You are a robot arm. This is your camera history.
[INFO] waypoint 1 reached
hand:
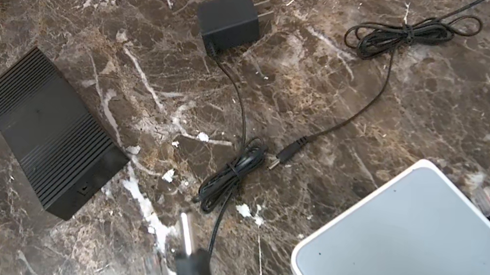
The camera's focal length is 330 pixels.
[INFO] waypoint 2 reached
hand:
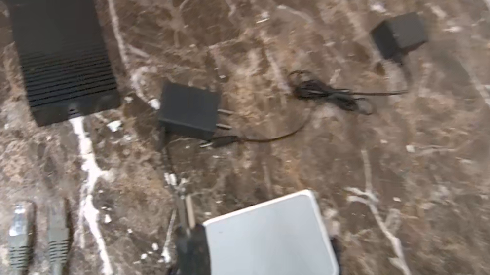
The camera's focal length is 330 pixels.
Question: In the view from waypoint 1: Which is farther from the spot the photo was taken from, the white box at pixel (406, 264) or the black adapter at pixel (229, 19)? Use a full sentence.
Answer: Of the two, the white box at pixel (406, 264) and the black adapter at pixel (229, 19), the farther is the black adapter.

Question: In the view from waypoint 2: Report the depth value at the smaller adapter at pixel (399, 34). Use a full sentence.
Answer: The depth at the smaller adapter at pixel (399, 34) is 35.0 centimeters.

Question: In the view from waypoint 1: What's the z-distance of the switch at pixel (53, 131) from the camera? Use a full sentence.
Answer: Looking through the camera, the switch at pixel (53, 131) is about 26.4 centimeters away.

